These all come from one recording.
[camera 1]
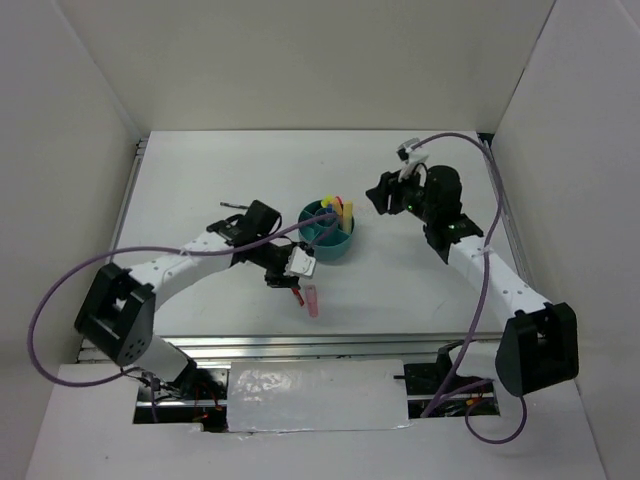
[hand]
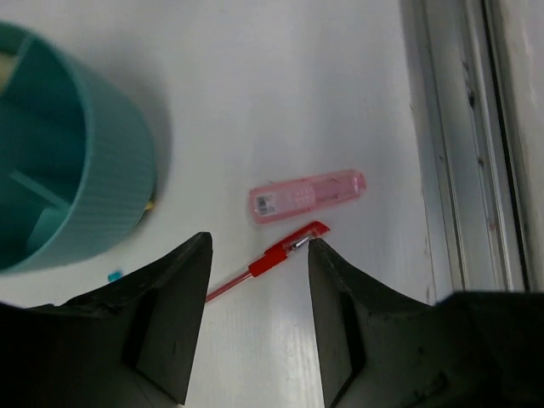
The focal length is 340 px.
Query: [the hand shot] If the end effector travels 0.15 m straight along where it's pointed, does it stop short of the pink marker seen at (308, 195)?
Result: No
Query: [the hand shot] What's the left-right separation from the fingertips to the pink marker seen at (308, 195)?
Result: That's 0.032 m right.
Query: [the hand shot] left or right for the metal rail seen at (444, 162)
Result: Right for the metal rail seen at (444, 162).
